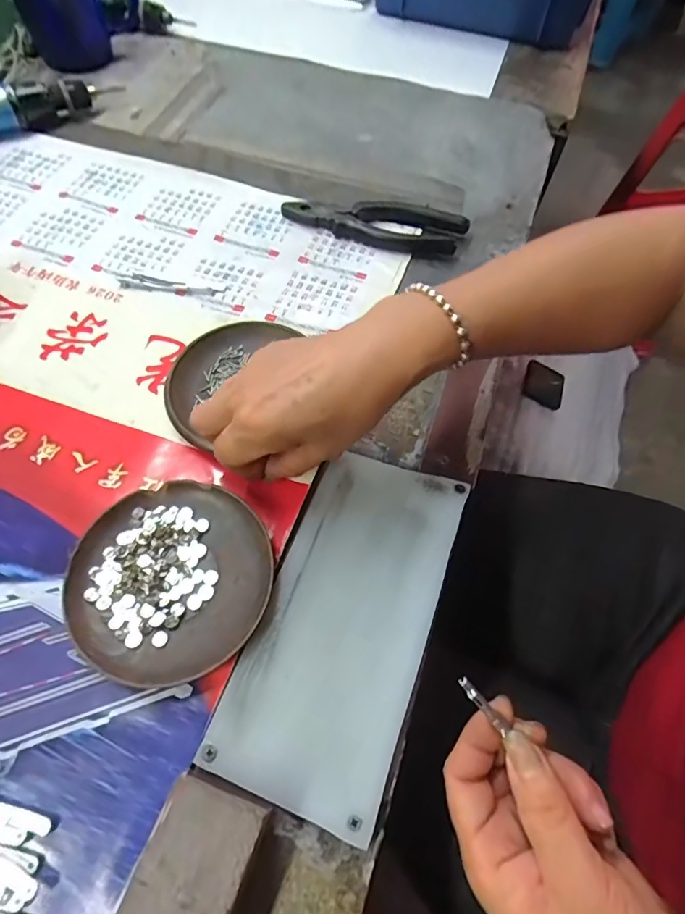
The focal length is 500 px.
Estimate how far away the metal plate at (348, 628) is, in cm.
29.0
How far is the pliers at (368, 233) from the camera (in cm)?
45.0
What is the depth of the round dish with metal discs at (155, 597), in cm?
29.5
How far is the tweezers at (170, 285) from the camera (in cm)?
41.7
